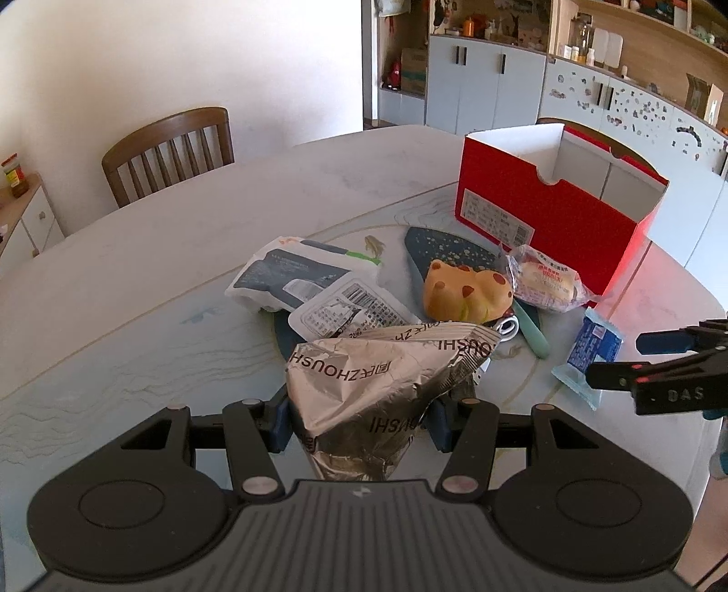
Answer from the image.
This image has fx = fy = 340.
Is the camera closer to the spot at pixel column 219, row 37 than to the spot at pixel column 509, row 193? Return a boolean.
False
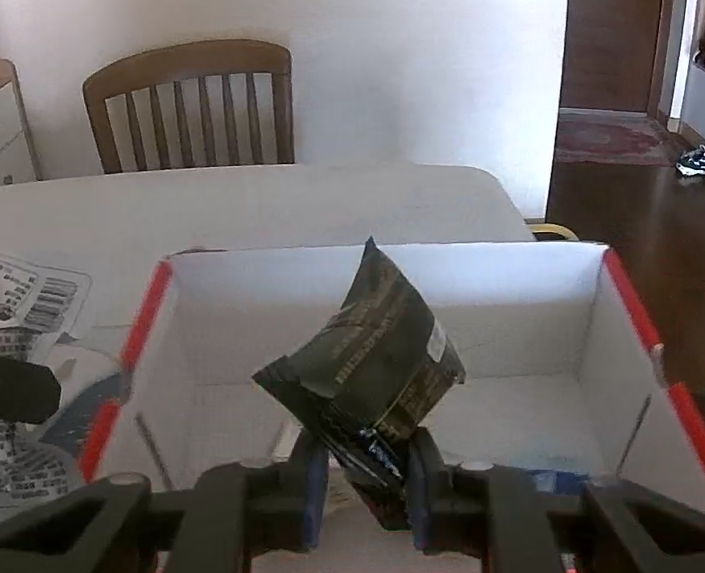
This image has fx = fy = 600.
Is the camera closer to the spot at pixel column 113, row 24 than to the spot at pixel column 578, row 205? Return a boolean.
True
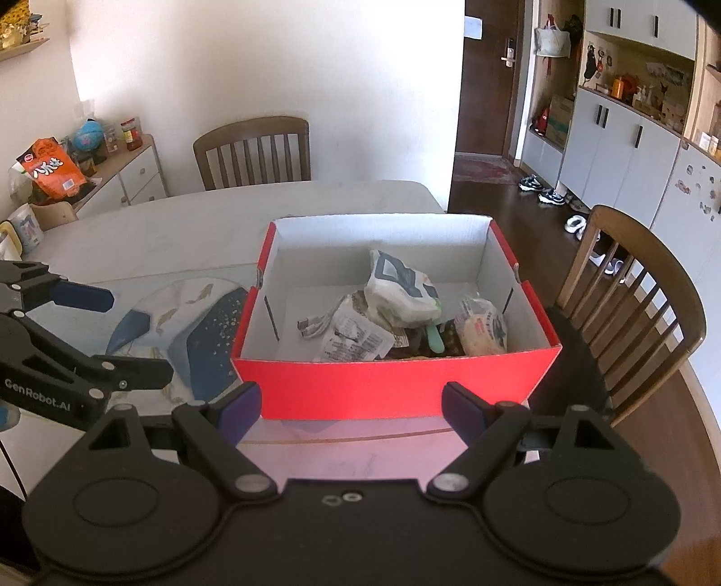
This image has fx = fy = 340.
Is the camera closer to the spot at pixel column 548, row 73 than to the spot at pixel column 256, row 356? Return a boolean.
False
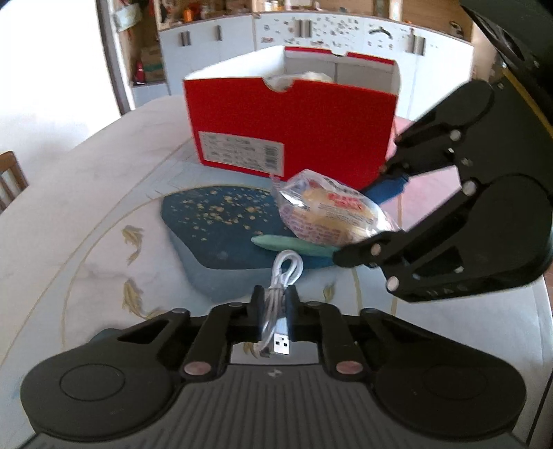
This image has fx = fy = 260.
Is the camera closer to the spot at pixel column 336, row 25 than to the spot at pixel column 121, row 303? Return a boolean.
False
